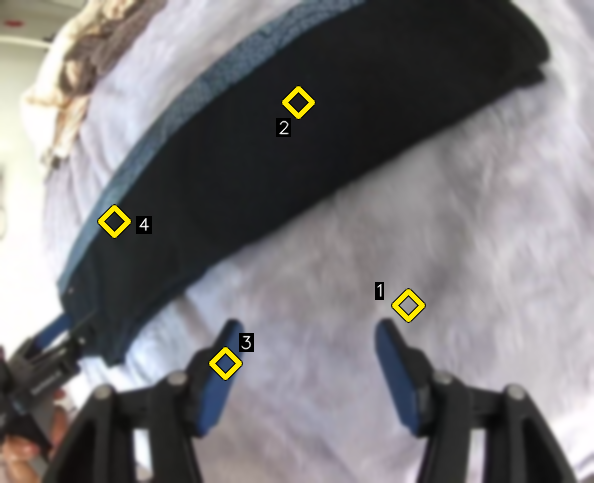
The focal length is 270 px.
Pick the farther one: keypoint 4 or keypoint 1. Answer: keypoint 4
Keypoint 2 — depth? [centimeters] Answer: 16.7 centimeters
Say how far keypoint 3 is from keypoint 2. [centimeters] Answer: 16.1 centimeters
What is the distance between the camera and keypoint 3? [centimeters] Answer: 9.0 centimeters
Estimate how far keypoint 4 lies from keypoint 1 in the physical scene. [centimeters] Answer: 33.6 centimeters
